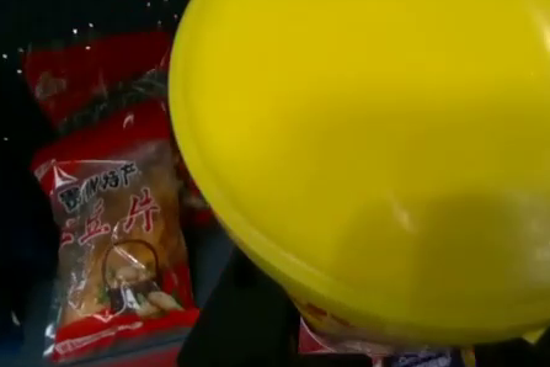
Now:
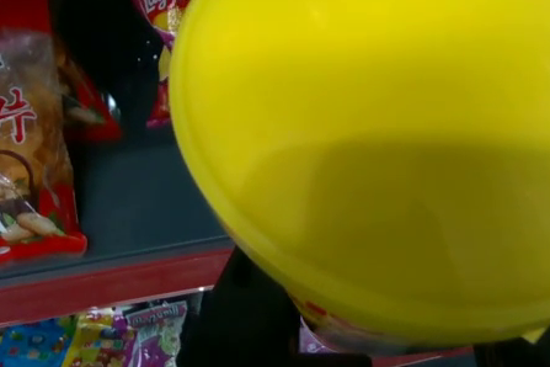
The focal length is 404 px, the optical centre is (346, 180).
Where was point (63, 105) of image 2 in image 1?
[179, 196]
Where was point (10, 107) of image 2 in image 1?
[141, 203]
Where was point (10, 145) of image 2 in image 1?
[142, 235]
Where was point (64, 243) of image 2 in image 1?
[183, 316]
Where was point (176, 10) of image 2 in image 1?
hidden
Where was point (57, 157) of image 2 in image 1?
[175, 241]
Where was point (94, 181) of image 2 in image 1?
[204, 259]
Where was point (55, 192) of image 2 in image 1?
[175, 272]
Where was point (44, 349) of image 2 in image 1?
out of view
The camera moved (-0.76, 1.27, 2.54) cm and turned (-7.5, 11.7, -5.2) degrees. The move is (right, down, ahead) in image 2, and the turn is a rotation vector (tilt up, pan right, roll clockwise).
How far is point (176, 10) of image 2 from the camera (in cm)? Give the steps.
Match in image 1: hidden, so can't triangulate
Depth by eye ≈ 39.9 cm
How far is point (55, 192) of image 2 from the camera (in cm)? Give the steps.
Match in image 1: (175, 272)
Lens distortion: small
Corrected for the turn = (175, 272) rotated by (7.5, -11.7, 5.2) degrees = (65, 204)
Shift in y = 204 - 192 = 12 px
Pixels from centre = 204 - 180 = 24 px
Depth = (focal length * move down - pixels from centre * move ahead) / shift = (404 * 1.27 - 24 * 2.54) / 12 = (513.08 - 60.96) / 12 = 452.12 / 12 = 37.7 cm
